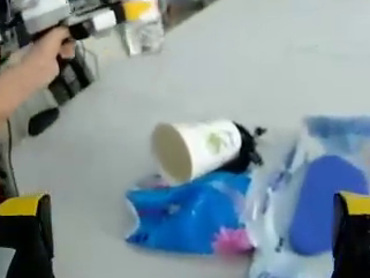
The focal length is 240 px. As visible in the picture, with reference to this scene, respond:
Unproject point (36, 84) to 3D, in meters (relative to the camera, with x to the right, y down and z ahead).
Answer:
(-0.199, -0.063, 0.277)

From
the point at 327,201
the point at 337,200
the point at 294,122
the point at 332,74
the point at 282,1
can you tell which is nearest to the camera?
the point at 337,200

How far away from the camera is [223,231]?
20.3 cm

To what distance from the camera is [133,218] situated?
0.276 m

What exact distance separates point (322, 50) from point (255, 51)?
0.142 m

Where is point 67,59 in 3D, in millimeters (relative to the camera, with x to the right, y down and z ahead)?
(-173, -109, 314)

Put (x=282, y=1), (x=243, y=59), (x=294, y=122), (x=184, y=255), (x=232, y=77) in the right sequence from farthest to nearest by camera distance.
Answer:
(x=282, y=1), (x=243, y=59), (x=232, y=77), (x=294, y=122), (x=184, y=255)

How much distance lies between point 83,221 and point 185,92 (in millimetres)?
281

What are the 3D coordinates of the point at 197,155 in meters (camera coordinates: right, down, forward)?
(0.012, 0.016, 0.233)

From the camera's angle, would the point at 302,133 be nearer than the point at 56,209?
Yes

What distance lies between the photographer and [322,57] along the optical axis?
0.376 meters

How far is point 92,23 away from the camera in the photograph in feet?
0.888

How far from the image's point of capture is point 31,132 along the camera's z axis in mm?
512

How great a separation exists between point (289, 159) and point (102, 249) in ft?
0.773

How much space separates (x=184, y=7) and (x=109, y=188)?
3074mm

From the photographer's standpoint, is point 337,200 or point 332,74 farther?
point 332,74

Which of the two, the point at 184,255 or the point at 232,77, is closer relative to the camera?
the point at 184,255

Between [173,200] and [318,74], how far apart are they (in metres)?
0.303

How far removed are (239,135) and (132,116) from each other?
23.5cm

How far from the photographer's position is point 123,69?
0.630m

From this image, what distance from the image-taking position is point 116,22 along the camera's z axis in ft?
0.954

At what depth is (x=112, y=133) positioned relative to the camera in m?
0.420

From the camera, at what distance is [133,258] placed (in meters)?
0.236
